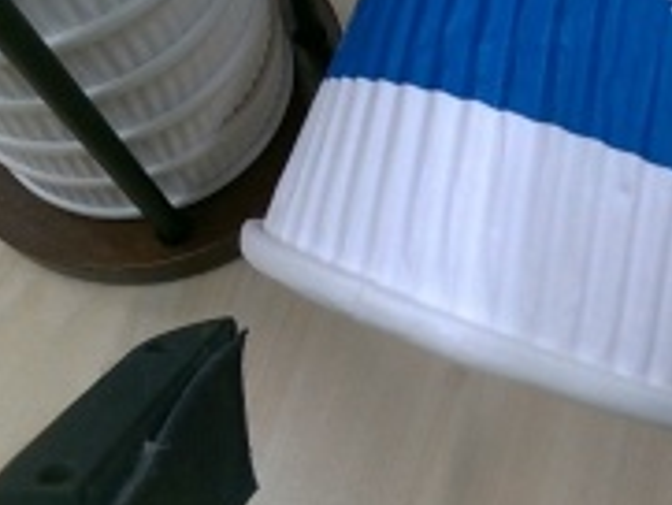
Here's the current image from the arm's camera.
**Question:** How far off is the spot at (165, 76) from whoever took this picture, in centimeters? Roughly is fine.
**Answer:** 17 centimeters

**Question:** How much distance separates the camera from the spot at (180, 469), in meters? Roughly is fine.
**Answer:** 0.08 meters

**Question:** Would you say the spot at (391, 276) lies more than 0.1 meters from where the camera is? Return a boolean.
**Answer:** False

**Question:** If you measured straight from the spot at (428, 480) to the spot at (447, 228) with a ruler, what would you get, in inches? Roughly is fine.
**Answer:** 5 inches

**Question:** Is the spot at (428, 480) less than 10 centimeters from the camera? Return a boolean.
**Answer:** False

